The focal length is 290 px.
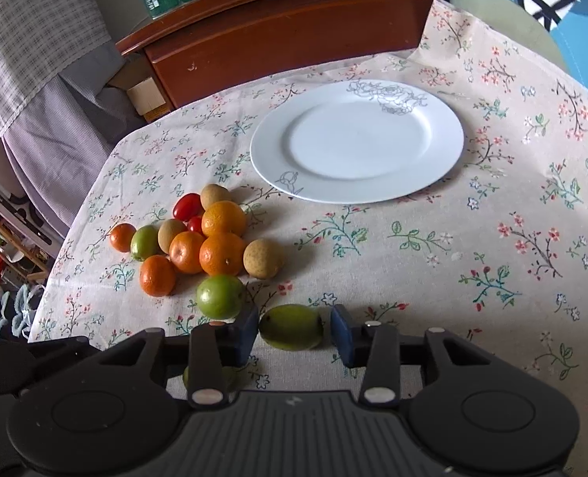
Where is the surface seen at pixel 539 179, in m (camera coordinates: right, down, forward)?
(0.210, -0.051, 0.181)

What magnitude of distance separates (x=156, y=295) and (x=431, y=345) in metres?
0.194

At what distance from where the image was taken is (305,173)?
0.796 ft

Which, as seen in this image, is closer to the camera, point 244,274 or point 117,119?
point 244,274

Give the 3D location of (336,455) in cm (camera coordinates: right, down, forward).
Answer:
(0.7, 3.8, 4.1)

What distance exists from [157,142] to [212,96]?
11.2cm

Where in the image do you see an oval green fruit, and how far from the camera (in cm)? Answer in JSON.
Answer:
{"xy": [292, 327], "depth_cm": 13.2}

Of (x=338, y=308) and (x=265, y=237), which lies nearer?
(x=338, y=308)

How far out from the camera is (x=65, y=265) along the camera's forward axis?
0.280m

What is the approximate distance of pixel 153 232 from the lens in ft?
0.788

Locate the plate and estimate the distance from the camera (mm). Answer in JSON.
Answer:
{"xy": [355, 141], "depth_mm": 261}

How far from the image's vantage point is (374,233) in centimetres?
19.8

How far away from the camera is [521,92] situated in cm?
19.7

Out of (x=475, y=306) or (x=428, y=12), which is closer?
(x=475, y=306)

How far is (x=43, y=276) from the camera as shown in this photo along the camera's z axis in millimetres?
730

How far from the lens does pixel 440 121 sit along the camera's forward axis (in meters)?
0.239

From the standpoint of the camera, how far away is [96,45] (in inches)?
17.46

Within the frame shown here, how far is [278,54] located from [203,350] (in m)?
0.408

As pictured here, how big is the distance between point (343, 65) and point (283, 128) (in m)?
0.172

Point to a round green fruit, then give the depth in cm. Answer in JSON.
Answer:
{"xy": [219, 295], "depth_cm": 17.2}
